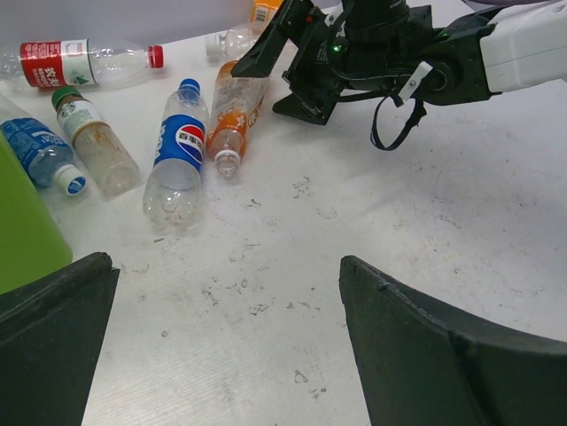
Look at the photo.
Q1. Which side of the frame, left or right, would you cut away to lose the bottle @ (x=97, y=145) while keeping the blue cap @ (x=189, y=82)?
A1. Left

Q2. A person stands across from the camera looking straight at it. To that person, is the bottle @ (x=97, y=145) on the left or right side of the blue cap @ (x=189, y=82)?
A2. Right

